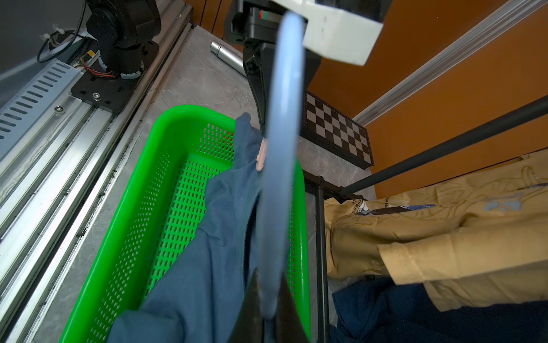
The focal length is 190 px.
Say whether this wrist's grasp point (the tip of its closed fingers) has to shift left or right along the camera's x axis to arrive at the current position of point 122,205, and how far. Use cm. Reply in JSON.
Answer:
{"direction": "left", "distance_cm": 16.0}

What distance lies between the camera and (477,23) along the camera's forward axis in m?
0.527

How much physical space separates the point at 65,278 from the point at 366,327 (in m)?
0.501

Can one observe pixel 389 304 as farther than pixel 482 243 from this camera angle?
Yes

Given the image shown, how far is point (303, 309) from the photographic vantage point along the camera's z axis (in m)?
0.274

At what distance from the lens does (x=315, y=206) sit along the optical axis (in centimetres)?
47.8

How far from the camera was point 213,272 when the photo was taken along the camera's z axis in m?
0.271

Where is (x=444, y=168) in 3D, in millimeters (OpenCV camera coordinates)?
(492, 2, 536)

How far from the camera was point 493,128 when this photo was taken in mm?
294

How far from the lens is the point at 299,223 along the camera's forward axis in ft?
1.085

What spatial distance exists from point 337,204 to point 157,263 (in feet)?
1.342

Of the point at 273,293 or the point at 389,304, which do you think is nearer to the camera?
the point at 273,293

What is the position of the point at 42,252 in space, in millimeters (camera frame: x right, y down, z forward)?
(-281, 99, 239)

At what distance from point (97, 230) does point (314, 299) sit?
15.59 inches

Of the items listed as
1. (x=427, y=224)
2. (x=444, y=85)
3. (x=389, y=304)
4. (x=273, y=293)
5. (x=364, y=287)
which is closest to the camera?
(x=273, y=293)

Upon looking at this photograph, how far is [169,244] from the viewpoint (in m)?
0.298

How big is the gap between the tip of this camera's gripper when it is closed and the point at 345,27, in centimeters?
12.2

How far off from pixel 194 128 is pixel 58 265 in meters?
0.245

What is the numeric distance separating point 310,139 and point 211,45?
1.201 feet

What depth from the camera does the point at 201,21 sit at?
584 mm

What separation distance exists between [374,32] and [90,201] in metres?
0.390

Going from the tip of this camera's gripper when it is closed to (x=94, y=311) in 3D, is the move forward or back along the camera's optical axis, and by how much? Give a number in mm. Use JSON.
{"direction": "forward", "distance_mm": 78}

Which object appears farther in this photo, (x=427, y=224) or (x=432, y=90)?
(x=432, y=90)

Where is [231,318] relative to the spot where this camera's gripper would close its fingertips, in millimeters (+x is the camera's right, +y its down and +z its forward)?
(-47, 124, 143)

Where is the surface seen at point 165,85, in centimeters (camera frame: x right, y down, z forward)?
(-22.4, -16.6, 41.7)

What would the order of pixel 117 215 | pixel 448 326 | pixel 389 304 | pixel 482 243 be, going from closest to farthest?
pixel 482 243 → pixel 117 215 → pixel 448 326 → pixel 389 304

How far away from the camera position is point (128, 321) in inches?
7.96
